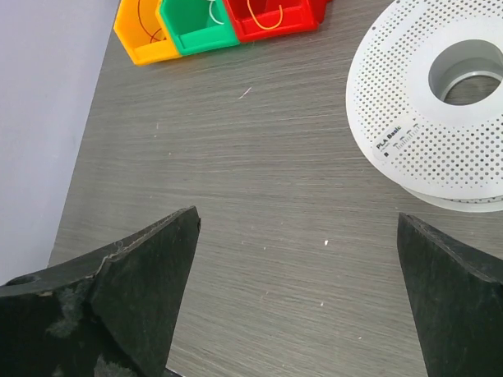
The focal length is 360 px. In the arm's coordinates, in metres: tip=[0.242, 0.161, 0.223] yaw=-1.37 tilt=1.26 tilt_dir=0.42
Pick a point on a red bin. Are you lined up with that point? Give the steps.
Red bin: at (304, 1)
Where the gripper would land if lowered vertically: (427, 260)
Gap right in the image ≈ -0.089 m
Gap up in the image ≈ 0.283 m
Image right, in the arm's axes = (cos(yaw), sin(yaw)) = (cos(-1.37), sin(-1.37)) = (0.199, -0.980)
Image up, in the arm's axes = (-sin(yaw), cos(yaw)) = (0.980, 0.199)
Move = gap right · image right + gap up · image up = -0.089 · (0.199, -0.980) + 0.283 · (0.980, 0.199) = (0.260, 0.144) m
Goal = tip + move = (0.242, 0.161) + (0.260, 0.144) = (0.502, 0.305) m
Length of the move = √(0.260² + 0.144²) = 0.297 m
Lined up (within 0.02 m)? 0.297 ≥ 0.02, so no
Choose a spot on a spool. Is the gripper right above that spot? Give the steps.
Spool: at (483, 155)
Where the gripper would land if lowered vertically: (427, 260)
Gap right in the image ≈ 0.063 m
Gap up in the image ≈ 0.065 m
Image right, in the arm's axes = (cos(yaw), sin(yaw)) = (cos(-1.37), sin(-1.37)) = (0.199, -0.980)
Image up, in the arm's axes = (-sin(yaw), cos(yaw)) = (0.980, 0.199)
Move = gap right · image right + gap up · image up = 0.063 · (0.199, -0.980) + 0.065 · (0.980, 0.199) = (0.076, -0.049) m
Goal = tip + move = (0.242, 0.161) + (0.076, -0.049) = (0.318, 0.112) m
Length of the move = √(0.076² + (-0.049)²) = 0.090 m
Lined up (within 0.02 m)? 0.090 ≥ 0.02, so no
